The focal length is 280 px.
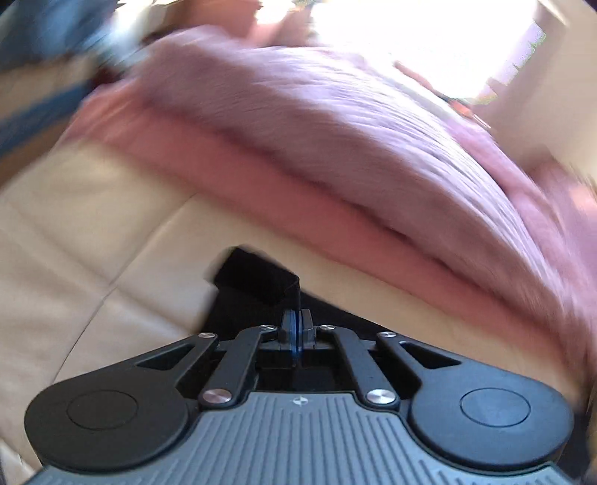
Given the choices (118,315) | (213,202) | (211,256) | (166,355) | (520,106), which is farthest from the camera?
(520,106)

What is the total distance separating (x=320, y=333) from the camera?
110 mm

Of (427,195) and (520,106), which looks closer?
(427,195)

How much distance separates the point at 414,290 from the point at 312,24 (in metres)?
1.975

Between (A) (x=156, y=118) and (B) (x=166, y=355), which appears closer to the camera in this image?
(B) (x=166, y=355)

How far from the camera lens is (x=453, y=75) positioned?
188.4cm

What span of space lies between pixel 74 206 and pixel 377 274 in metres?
0.372

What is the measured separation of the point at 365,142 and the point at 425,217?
13.3cm

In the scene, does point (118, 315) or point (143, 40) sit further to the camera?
point (143, 40)

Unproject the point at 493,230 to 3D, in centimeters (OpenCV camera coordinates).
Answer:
(31.7, -3.0, 38.2)

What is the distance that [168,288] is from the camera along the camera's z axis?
0.226 m

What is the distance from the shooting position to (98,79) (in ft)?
2.494

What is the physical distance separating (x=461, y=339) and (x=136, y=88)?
1.985ft

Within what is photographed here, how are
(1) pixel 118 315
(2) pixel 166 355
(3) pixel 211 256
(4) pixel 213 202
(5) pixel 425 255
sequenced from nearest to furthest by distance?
(2) pixel 166 355, (1) pixel 118 315, (3) pixel 211 256, (4) pixel 213 202, (5) pixel 425 255

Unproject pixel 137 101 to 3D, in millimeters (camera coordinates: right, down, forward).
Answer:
(-243, -218, 320)

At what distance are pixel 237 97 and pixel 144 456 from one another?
351mm

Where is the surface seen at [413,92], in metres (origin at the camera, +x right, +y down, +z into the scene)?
(0.844, -1.165, 1.732)

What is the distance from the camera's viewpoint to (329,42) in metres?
1.544

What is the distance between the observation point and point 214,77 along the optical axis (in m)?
0.292

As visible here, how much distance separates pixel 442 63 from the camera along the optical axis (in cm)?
184.0

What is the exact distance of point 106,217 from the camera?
23.7cm

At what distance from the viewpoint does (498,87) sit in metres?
1.534

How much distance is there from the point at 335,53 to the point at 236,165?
1.644m
